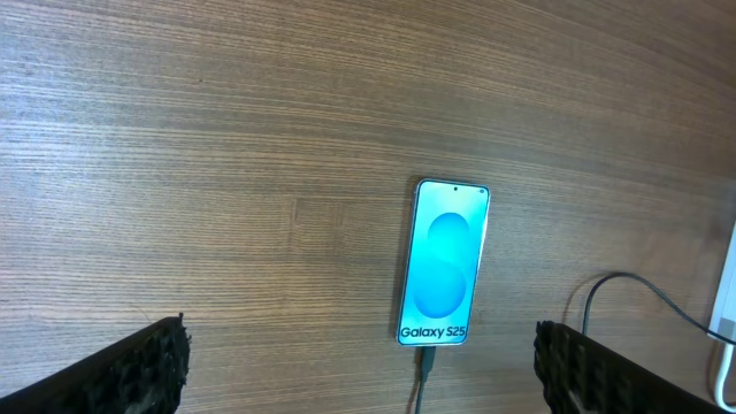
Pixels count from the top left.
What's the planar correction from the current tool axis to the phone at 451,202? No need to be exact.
7 centimeters to the right; 6 centimeters down.
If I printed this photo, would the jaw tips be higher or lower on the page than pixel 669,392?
Higher.
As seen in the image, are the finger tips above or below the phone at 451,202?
Below.
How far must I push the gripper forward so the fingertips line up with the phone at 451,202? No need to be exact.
Roughly 22 centimeters.
